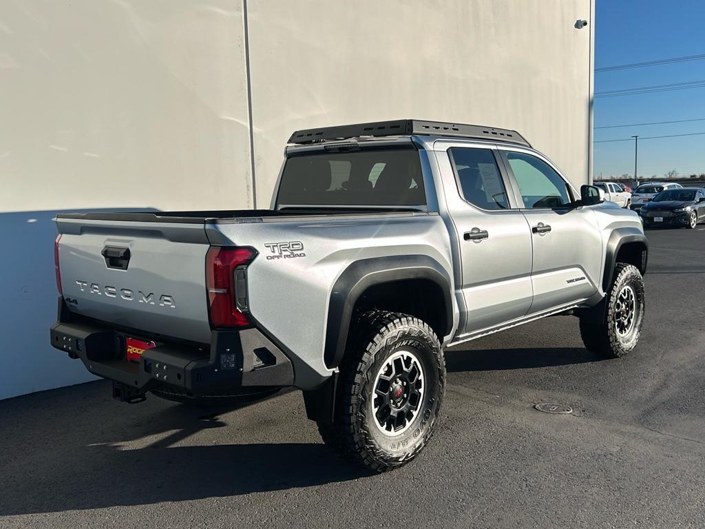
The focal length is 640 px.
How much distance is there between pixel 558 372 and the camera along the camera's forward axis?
5.59 metres

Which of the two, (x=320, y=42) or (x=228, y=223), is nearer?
(x=228, y=223)

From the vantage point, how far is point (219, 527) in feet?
10.4

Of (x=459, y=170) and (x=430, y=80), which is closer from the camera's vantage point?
(x=459, y=170)

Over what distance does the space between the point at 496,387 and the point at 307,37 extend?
4687mm

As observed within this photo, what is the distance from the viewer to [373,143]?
4.50 m

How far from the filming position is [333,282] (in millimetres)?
3361

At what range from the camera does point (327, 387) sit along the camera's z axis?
11.2ft

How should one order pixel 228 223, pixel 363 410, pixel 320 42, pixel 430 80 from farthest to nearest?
pixel 430 80 → pixel 320 42 → pixel 363 410 → pixel 228 223

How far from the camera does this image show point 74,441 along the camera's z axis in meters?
4.43

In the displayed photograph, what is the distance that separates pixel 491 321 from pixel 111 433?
283 centimetres

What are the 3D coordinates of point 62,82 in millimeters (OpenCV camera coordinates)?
(-2520, -1585, 5551)

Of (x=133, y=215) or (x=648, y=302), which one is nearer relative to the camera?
(x=133, y=215)

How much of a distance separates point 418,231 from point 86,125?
11.4 ft

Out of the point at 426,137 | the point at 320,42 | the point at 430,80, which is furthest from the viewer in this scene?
the point at 430,80

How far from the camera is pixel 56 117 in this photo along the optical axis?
5523mm

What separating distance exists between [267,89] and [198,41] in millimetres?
952

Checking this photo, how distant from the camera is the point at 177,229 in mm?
3066

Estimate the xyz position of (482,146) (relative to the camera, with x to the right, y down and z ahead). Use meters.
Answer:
(0.97, -0.88, 4.75)

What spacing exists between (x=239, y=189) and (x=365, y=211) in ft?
8.88

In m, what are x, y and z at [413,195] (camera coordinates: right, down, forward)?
(0.41, -0.47, 4.31)

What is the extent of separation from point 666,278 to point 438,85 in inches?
198

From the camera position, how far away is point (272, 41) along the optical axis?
7156 mm
